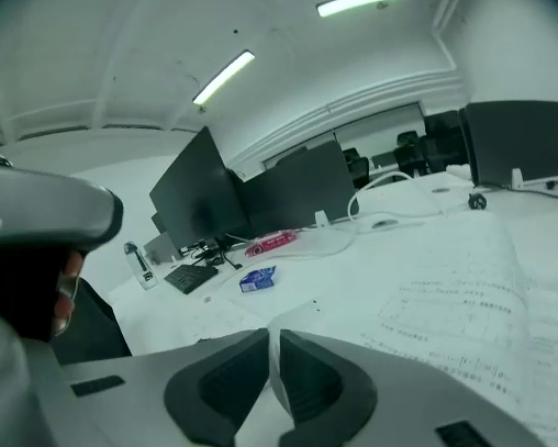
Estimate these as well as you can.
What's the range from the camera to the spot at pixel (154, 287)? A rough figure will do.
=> 0.6 meters
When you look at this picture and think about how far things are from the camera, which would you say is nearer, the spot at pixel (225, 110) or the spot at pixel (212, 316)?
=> the spot at pixel (212, 316)
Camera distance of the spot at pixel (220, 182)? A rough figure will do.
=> 0.5 meters
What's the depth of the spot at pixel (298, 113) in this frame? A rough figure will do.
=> 3.0 meters
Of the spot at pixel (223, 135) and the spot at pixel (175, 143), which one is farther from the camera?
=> the spot at pixel (223, 135)
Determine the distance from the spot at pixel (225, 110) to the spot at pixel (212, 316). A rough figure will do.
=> 4.4 meters
